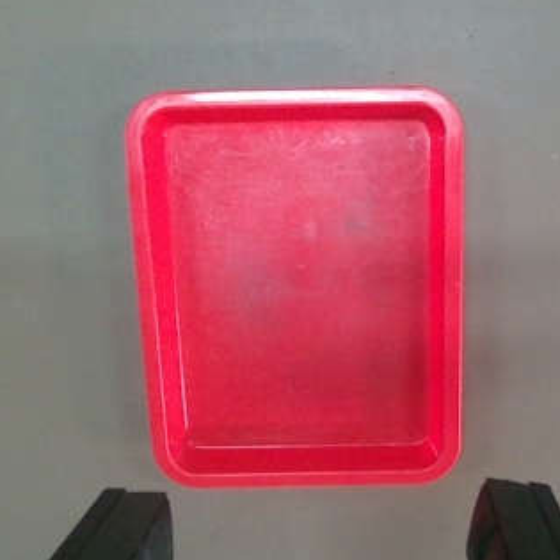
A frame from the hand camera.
How much is the width of the empty red tray? [centimetres] Use a full sentence.
Answer: The real width of the empty red tray is roughly 26.5 centimetres.
Depth estimate for the empty red tray, please. [centimetres] Use a full sentence.
Answer: From the lens, the empty red tray is about 58.7 centimetres away.
